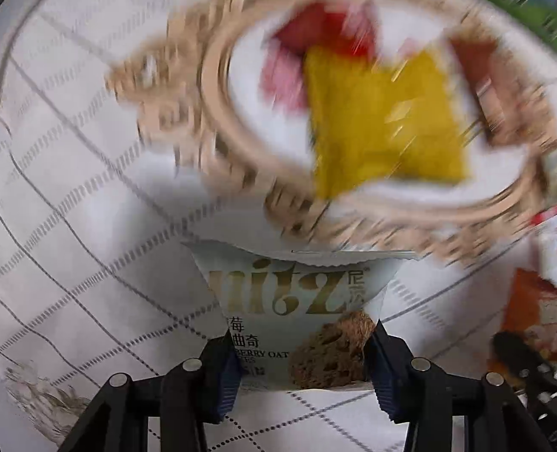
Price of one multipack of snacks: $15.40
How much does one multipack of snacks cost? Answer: $15.40
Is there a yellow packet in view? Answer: Yes, there is.
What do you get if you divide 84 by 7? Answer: Dividing 84 by 7 gives 12.
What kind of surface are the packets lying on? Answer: They are on a pale, quilted-looking cloth with a brownish floral pattern.
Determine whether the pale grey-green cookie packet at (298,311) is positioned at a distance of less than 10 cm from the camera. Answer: Yes.
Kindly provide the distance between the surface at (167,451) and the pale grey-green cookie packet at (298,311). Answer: Approximately 6.1 cm.
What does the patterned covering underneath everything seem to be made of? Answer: Fabric
